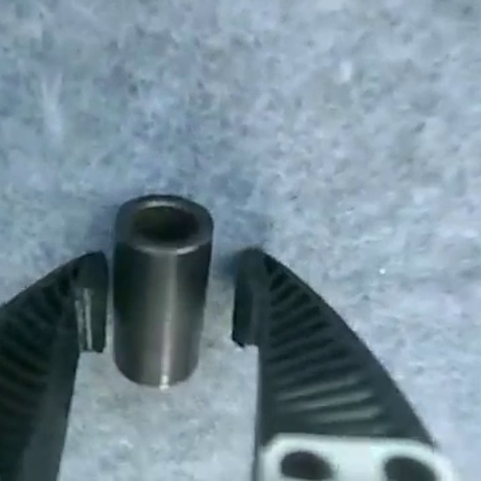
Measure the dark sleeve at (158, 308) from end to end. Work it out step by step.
True span ≈ 3.8 cm
Opposite edges: (153, 387), (166, 196)
Span in pixels = √((166 − 153)² + (387 − 196)²) = 191 px
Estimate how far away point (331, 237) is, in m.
0.117
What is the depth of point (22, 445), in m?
0.079
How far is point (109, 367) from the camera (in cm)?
14.0
